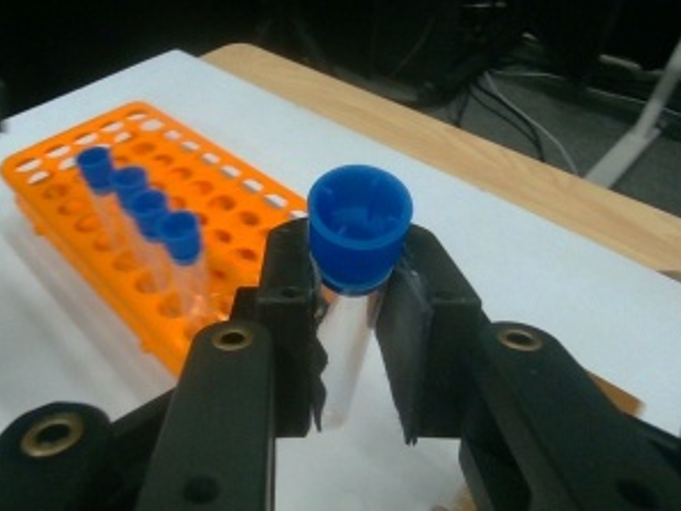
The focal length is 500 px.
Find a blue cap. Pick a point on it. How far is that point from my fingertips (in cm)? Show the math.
Where the fingertips would meet: at (336, 273), depth ≈ 11.2 cm
Blue cap: at (377, 200), depth ≈ 7.8 cm
Forward = object depth - fingertip depth = 7.8 - 11.2 = -3.4 cm
Right of the fingertips ≈ 0.4 cm
Down from the fingertips ≈ -1.4 cm
Total distance = √(forward² + right² + down²) = √((-3.4)² + 0.4² + (-1.4)²) = 3.7 cm
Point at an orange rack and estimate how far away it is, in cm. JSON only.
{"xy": [241, 205], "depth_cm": 31.0}
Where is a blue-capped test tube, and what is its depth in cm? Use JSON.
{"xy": [177, 225], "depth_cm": 19.6}
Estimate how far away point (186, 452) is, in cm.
5.1
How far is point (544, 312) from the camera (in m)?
0.305
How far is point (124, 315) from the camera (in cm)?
28.0
